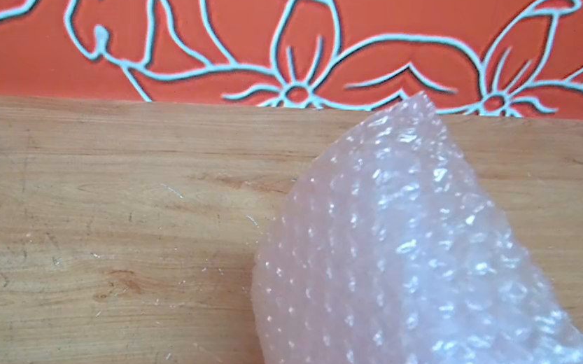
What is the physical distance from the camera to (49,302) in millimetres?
226

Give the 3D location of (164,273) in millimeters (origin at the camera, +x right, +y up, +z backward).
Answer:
(-75, -50, -266)

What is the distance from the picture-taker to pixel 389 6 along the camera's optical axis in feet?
1.756

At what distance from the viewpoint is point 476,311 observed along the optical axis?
0.151 m

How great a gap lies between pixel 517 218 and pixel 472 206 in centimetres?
25.5

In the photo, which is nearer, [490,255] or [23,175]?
[490,255]

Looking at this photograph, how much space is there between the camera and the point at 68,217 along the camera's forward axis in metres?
0.288

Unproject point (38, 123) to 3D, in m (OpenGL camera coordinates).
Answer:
(-0.223, 0.051, -0.386)

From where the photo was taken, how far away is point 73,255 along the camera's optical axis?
25.9 centimetres

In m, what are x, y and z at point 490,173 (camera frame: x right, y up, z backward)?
(0.161, 0.002, -0.468)

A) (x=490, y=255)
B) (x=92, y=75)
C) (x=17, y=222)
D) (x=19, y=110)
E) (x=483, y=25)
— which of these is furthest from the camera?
(x=483, y=25)

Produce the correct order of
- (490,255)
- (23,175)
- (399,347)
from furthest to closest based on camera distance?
(23,175), (490,255), (399,347)

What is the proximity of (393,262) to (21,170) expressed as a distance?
0.931 ft

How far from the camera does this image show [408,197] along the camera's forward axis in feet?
0.579

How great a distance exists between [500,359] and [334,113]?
15.42 inches

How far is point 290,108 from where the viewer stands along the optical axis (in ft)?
1.664

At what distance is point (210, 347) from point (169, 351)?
0.070ft

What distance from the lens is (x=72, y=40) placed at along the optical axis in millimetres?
428

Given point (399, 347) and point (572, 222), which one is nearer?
point (399, 347)

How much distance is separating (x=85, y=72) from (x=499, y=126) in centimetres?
42.4

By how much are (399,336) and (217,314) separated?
0.127 metres

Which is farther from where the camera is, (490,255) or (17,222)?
(17,222)

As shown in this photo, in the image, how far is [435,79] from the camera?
596mm
